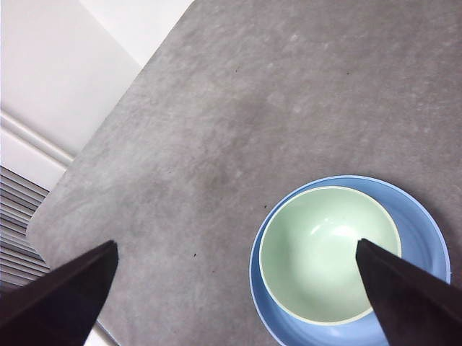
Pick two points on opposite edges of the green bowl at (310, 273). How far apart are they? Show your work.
Real span ≈ 13.6 cm
Edges: (293, 316), (359, 191)
Span in pixels = sqrt((359 - 293)^2 + (316 - 191)^2) = 141 px
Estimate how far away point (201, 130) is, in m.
0.602
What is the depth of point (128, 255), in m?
0.525
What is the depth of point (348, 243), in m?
0.362
